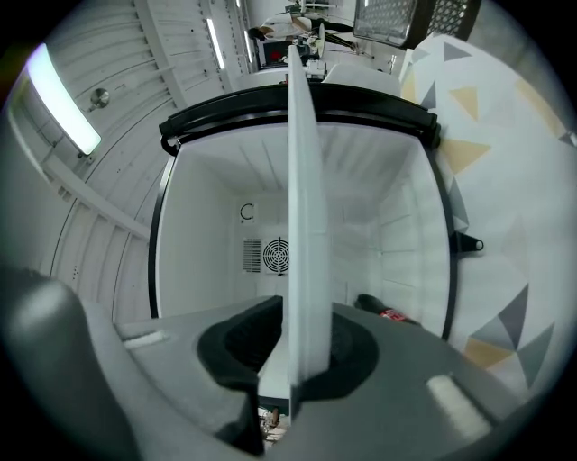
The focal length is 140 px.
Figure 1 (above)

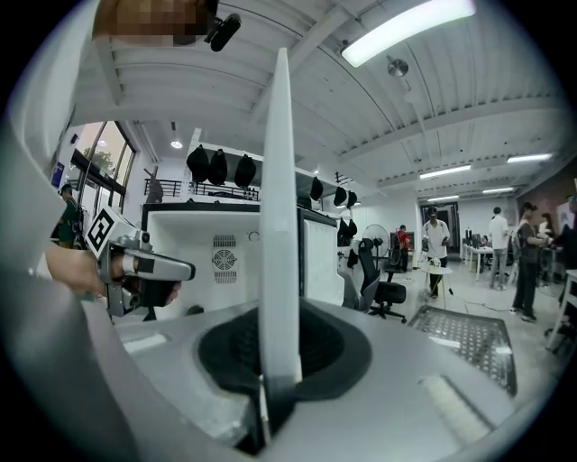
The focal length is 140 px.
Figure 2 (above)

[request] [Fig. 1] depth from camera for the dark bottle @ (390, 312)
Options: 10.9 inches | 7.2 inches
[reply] 7.2 inches
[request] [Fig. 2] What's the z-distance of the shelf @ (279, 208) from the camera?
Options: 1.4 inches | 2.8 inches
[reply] 2.8 inches
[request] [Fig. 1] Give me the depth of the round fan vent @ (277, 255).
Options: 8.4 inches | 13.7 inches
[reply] 13.7 inches
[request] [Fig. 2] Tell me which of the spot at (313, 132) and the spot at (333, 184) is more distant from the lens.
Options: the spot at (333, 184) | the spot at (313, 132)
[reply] the spot at (313, 132)
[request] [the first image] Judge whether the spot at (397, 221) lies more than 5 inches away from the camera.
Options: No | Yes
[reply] Yes
